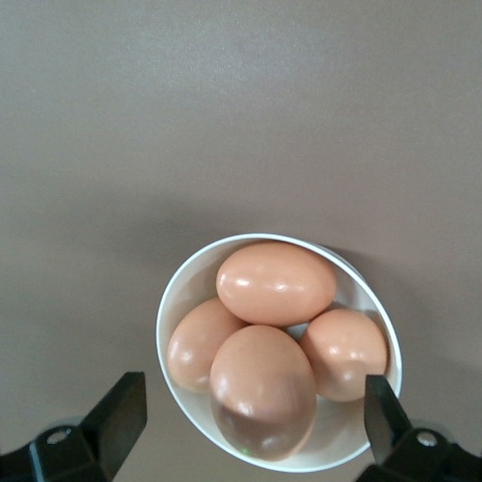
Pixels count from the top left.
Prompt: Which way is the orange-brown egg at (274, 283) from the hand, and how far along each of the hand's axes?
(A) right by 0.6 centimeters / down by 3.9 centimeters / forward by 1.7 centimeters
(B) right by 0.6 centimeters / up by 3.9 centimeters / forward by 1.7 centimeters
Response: B

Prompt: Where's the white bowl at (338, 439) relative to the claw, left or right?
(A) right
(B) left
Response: A

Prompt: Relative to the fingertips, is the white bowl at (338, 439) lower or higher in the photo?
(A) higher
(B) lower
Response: B

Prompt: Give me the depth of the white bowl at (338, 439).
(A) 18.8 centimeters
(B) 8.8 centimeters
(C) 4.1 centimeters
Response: A

